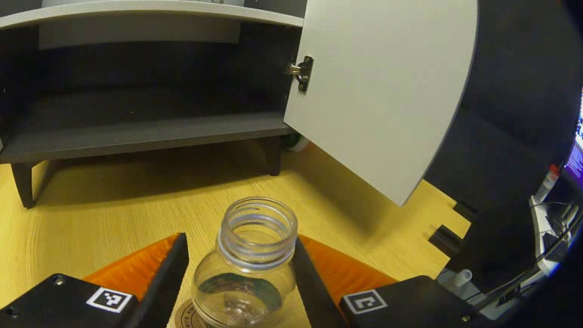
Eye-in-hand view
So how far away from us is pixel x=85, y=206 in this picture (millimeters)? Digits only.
260
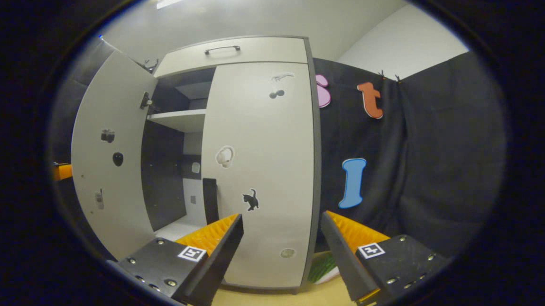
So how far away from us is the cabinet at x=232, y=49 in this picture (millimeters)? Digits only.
345
